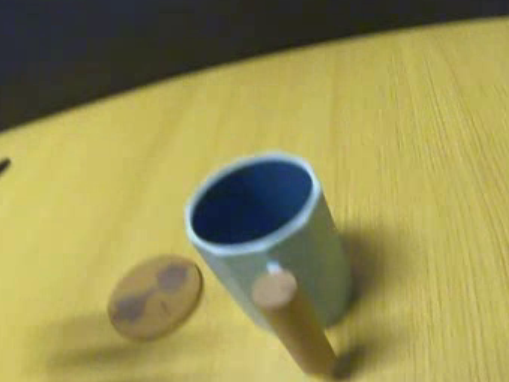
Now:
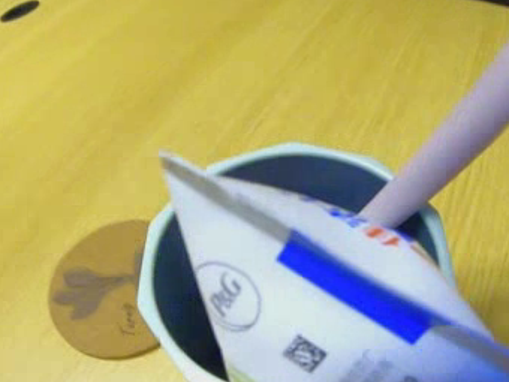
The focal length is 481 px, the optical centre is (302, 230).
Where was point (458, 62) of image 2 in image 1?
[323, 97]
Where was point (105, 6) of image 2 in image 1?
[66, 144]
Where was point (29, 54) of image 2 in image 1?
[26, 193]
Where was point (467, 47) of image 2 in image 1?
[327, 83]
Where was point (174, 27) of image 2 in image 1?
[125, 142]
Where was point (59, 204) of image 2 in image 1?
[99, 270]
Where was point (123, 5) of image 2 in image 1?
[79, 139]
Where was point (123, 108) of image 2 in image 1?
[116, 202]
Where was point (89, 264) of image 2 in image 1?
[135, 291]
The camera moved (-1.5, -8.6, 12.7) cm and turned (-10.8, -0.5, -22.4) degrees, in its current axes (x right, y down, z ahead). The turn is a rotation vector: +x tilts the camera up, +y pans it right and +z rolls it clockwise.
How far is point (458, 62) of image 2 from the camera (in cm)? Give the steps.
Match in image 1: (323, 97)
Lens distortion: too large to triangulate
Depth ~ 33.0 cm
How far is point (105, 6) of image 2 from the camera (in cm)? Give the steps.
Match in image 1: (66, 144)
Lens distortion: too large to triangulate
Depth ~ 43.6 cm
